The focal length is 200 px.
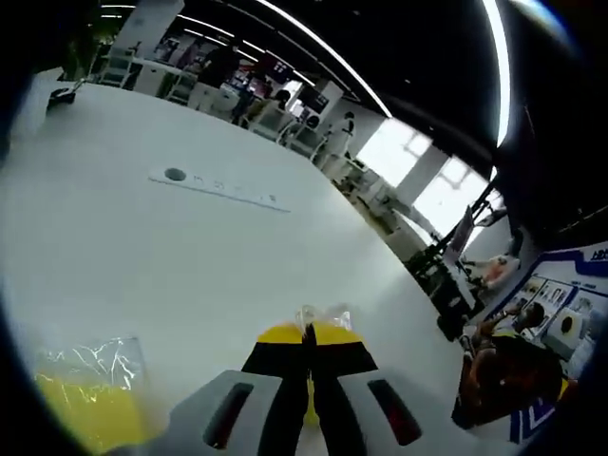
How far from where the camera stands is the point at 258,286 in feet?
0.748

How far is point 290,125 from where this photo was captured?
239.7 cm

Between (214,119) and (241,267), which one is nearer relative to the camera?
(241,267)

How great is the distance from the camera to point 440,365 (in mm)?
294

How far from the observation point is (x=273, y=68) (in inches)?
93.83

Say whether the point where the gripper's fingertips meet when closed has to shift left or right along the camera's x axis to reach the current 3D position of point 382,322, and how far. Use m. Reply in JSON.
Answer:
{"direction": "right", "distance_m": 0.136}

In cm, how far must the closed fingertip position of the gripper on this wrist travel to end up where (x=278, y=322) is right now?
10.0

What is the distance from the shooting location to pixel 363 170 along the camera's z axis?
466.6 cm

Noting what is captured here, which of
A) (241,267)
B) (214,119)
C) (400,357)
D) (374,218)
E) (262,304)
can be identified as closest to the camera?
(262,304)

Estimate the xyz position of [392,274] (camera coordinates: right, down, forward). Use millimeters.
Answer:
(242, 131, 526)

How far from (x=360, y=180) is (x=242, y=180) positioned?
4.646m

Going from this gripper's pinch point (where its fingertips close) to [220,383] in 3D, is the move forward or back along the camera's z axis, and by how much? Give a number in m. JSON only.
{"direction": "back", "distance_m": 0.078}

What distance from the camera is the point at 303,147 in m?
2.980

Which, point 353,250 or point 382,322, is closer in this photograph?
point 382,322

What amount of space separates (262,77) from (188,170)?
3164mm

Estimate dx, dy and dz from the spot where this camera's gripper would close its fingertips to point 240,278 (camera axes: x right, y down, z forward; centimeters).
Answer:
(-7.5, 0.8, 9.5)

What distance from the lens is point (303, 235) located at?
39.1cm

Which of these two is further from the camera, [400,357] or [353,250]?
[353,250]

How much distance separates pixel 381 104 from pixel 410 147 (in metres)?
1.411

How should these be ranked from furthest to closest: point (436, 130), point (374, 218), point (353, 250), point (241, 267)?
point (374, 218), point (436, 130), point (353, 250), point (241, 267)

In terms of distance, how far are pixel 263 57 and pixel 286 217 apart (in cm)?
316.7

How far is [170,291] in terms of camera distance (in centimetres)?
15.0

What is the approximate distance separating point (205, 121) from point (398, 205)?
183.45 inches

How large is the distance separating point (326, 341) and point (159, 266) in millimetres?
177

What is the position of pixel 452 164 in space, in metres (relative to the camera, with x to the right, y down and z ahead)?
(3.542, -1.542, 3.802)

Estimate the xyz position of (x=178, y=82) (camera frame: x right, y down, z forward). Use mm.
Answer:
(-1681, -1891, 1673)

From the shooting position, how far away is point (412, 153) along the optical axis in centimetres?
448.7
